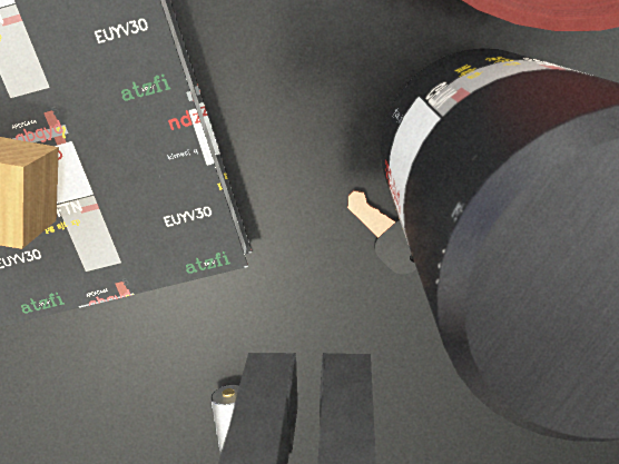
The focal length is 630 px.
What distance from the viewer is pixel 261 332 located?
248mm

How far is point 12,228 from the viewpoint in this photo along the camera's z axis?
0.626 ft

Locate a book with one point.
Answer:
[48,87]

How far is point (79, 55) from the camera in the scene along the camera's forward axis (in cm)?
19.8

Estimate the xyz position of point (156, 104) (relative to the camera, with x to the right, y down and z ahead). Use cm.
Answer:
(-4.9, -4.1, 20.3)

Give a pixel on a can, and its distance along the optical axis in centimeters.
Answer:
(591, 243), 10.2 centimeters

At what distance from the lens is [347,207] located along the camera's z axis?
0.229 m

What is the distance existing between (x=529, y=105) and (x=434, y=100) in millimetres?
50

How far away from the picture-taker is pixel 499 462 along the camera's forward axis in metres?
0.268

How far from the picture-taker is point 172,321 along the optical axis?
9.71 inches

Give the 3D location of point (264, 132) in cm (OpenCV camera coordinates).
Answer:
(-1.6, -3.5, 22.0)

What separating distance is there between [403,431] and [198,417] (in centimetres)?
8.6

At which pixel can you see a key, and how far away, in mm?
[385,234], 229 mm

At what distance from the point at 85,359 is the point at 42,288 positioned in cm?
4.1

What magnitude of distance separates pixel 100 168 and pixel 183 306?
0.064 metres

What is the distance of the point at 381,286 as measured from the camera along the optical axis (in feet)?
0.787

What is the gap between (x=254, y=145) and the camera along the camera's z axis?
222mm
